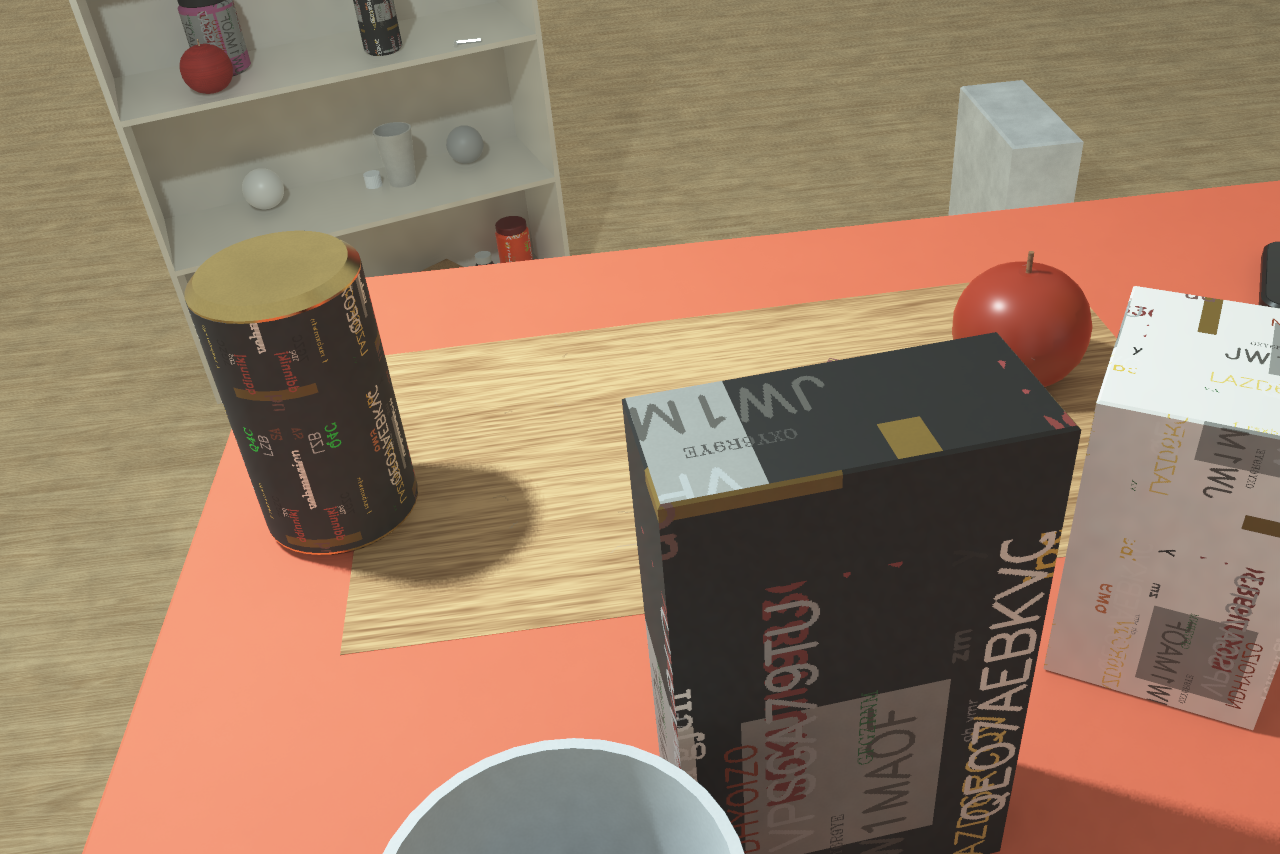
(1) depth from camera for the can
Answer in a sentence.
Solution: It's roughly 16.8 in from the lens.
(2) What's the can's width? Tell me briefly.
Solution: Around 2.5 in across.
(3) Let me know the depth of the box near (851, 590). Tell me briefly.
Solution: 10.5 in or so.
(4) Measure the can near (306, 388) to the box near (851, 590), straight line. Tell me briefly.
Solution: 9.6 in
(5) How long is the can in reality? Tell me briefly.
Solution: around 5.2 in
